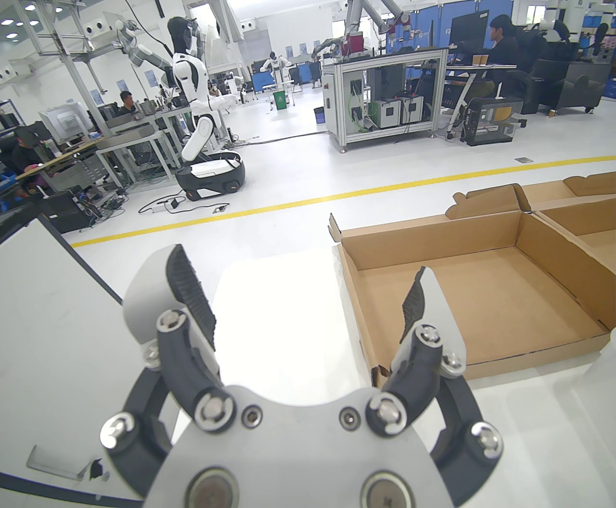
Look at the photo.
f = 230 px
Along the camera's viewing axis, the cardboard box at [433, 245] is 0.392 m out.
From where the picture was taken, the spot at [242, 151] is about 3.524 m away.
The straight-line distance between the cardboard box at [433, 245] and the spot at [258, 339] is 0.329 m.
The estimated depth of the spot at [293, 144] from the camera is 3.406 m.
In this image, the depth of the spot at [258, 339] is roughly 0.343 m.
The photo places the spot at [106, 369] at a depth of 0.464 m.
Along the camera's viewing axis, the spot at [169, 477] is 0.049 m out.
Seen from the camera, the spot at [472, 214] lies at a depth of 0.490 m.
